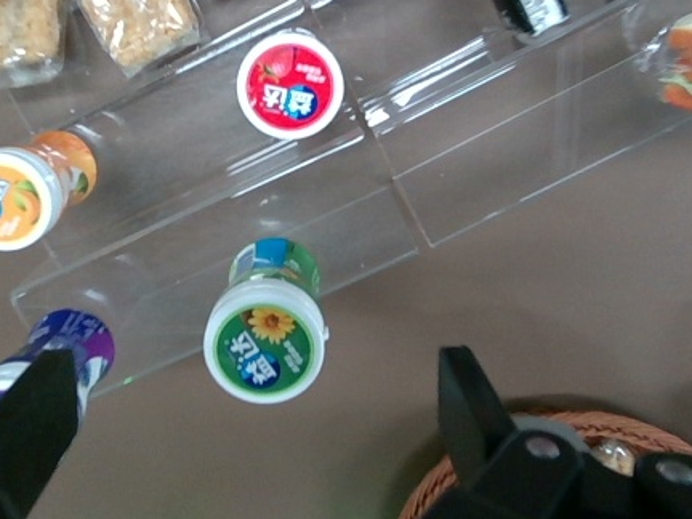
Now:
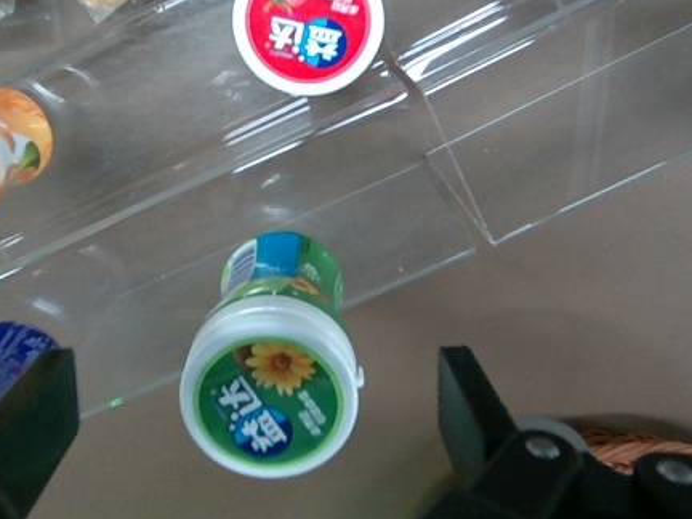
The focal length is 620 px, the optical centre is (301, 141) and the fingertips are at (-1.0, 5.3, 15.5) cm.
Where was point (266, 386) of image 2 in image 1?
[262, 338]
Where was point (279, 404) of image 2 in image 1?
[271, 350]
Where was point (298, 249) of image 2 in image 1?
[285, 249]
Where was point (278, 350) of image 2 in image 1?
[269, 313]
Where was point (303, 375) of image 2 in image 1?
[286, 330]
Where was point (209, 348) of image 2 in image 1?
[223, 312]
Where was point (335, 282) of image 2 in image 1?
[313, 274]
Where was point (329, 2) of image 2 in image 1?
[304, 74]
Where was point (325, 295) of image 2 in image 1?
[304, 281]
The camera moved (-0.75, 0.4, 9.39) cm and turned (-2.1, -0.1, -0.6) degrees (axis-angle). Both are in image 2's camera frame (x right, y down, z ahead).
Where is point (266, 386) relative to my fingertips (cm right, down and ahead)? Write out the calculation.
Match in image 1: (262, 338)
Lens distortion: small
With the camera's turn undone = (262, 338) rotated by (2.1, 0.1, 0.6) degrees = (262, 313)
Shift in y = 313 - 386 = -73 px
Pixels from centre = 313 - 141 = 172 px
Depth = (focal length * move down - pixels from centre * move ahead) / shift = (620 * 0.4 - 172 * 9.39) / (-73) = (248 - 1615.08) / (-73) = -1367.08 / (-73) = 18.7 cm
Right of the camera = (x - centre x) * depth / focal length = (266 - 301) * 18.7 / 620 = -1.1 cm
Down from the camera = (y - centre y) * depth / focal length = (386 - 141) * 18.7 / 620 = 7.4 cm
From the fingertips = (right, down, depth) - fingertips = (-1.1, 7.4, 18.7) - (-1.0, 5.3, 15.5) = (-0.1, 2.1, 3.2) cm
Would closing now pinch that exact spot? no
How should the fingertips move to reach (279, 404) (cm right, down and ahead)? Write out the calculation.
Match in image 1: (271, 350)
Lens distortion: small
With the camera's turn undone = (271, 350) rotated by (2.1, 0.1, 0.6) degrees = (270, 325)
Shift in y = 325 - 404 = -79 px
Pixels from centre = 325 - 141 = 184 px
Depth = (focal length * move down - pixels from centre * move ahead) / shift = (620 * 0.4 - 184 * 9.39) / (-79) = (248 - 1727.76) / (-79) = -1479.76 / (-79) = 18.7 cm
Right of the camera = (x - centre x) * depth / focal length = (279 - 301) * 18.7 / 620 = -0.7 cm
Down from the camera = (y - centre y) * depth / focal length = (404 - 141) * 18.7 / 620 = 7.9 cm
From the fingertips = (right, down, depth) - fingertips = (-0.7, 7.9, 18.7) - (-1.0, 5.3, 15.5) = (0.3, 2.6, 3.2) cm
Would closing now pinch that exact spot? no
